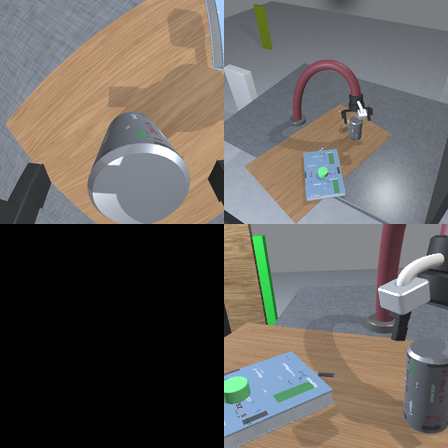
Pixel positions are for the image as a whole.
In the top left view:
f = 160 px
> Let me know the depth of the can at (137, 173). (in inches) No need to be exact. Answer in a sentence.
The camera sees the can at (137, 173) at a depth of 3 in.
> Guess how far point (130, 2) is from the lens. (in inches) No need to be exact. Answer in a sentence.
The estimated depth of point (130, 2) from the camera is 7 in.
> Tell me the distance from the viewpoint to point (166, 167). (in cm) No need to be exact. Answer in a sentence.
The z-distance from the camera to point (166, 167) is 8 cm.
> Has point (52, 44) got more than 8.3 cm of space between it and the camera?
yep
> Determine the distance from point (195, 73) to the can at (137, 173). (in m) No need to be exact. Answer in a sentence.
Measured in 3D, the distance from point (195, 73) to the can at (137, 173) is 0.17 m.
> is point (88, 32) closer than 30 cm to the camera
yep
